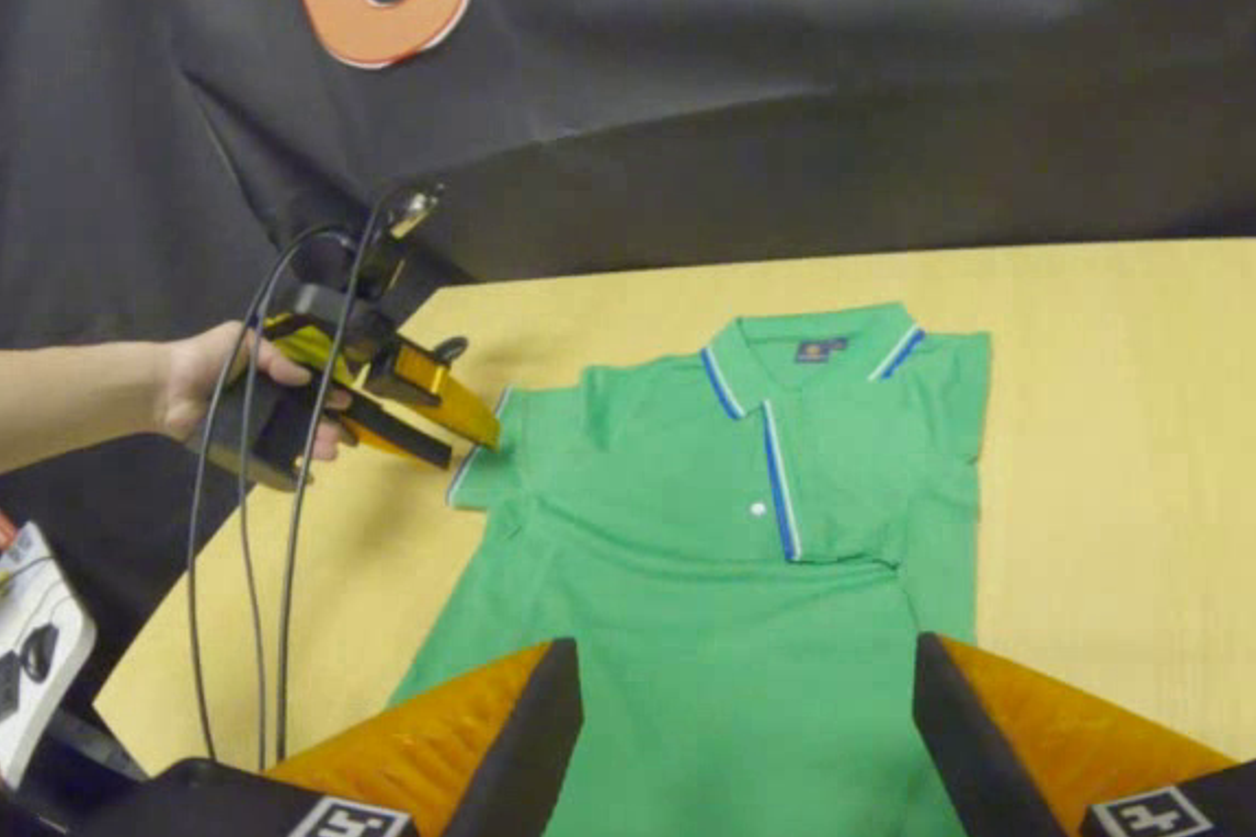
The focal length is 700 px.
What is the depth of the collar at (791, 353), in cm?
56.9
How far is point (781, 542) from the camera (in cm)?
39.6
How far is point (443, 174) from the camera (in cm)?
74.2
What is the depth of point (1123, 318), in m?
0.488
